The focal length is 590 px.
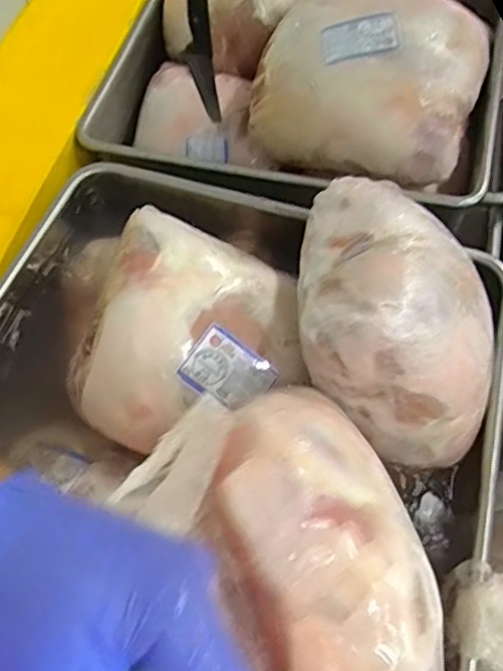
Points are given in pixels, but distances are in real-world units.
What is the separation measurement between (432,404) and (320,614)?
0.273 meters

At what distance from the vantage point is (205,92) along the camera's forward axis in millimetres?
1024

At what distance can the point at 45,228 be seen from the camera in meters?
0.869

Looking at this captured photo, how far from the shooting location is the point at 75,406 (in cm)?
73.7

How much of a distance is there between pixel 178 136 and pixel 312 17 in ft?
1.003

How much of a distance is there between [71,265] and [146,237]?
9.93 inches

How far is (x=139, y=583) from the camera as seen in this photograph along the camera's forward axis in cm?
18.0

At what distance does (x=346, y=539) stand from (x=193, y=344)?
1.037ft

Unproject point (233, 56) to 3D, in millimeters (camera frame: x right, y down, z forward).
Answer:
(-34, -521, 1116)

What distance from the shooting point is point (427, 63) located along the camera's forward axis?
0.839 m

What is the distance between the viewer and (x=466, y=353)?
2.113 feet

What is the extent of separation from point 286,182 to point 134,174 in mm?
241

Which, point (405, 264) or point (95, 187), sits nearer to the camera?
point (405, 264)

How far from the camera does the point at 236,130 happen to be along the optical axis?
107.0 centimetres

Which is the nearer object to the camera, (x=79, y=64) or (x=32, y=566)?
(x=32, y=566)

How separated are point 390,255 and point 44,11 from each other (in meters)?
0.808

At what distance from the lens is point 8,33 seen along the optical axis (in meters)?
0.999

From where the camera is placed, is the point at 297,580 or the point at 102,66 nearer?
the point at 297,580

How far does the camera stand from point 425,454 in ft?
2.402

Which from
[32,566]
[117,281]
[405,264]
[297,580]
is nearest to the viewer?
[32,566]

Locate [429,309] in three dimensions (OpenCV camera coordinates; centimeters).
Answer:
(18.1, -2.6, 60.2)

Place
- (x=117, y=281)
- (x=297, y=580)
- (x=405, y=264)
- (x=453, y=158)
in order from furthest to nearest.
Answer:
(x=453, y=158) > (x=117, y=281) > (x=405, y=264) > (x=297, y=580)

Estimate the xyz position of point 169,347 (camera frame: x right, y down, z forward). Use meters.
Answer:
(-0.097, 0.014, 0.702)
